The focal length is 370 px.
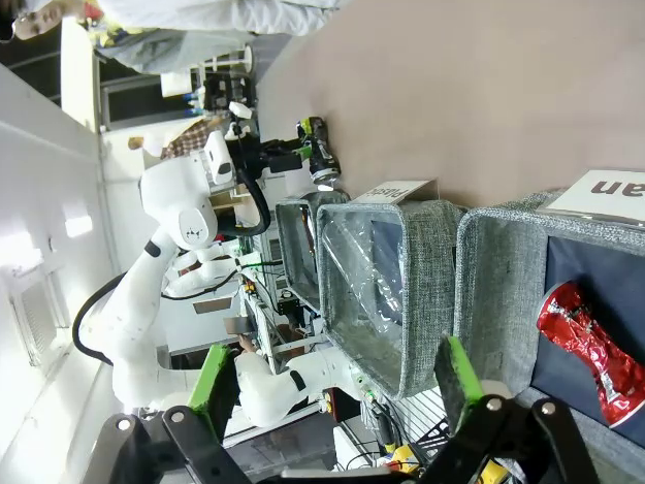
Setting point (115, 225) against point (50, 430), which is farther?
point (115, 225)

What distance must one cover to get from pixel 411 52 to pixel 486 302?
317mm

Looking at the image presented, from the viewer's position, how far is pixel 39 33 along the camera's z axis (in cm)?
85.6

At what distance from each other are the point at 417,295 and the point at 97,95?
627.1 cm

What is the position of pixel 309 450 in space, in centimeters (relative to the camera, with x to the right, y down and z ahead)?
(-14.0, 210.7, 338.2)

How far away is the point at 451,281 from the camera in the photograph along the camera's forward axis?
1.206 ft

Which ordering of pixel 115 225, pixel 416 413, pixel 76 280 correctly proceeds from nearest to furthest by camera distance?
1. pixel 416 413
2. pixel 76 280
3. pixel 115 225

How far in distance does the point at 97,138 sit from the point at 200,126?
2063 mm

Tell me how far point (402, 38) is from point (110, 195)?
5.665 m

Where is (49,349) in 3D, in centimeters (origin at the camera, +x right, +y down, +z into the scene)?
(-215.2, 83.0, 229.4)

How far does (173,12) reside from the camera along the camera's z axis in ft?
2.198

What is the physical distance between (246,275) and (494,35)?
7.508 feet

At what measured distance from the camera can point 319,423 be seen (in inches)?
140.88

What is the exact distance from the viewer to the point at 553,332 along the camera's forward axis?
0.832 feet

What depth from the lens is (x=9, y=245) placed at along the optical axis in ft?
6.706

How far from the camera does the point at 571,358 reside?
0.906ft

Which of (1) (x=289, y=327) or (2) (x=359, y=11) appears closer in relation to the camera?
(2) (x=359, y=11)

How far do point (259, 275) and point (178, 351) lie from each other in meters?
3.838

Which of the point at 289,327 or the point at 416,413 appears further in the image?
the point at 289,327

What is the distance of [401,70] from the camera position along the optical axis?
453mm

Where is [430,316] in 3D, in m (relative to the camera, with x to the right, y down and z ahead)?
(0.111, 0.076, 0.366)

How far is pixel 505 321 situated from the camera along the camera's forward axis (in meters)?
0.338

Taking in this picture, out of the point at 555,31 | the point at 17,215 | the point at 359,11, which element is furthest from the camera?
the point at 17,215
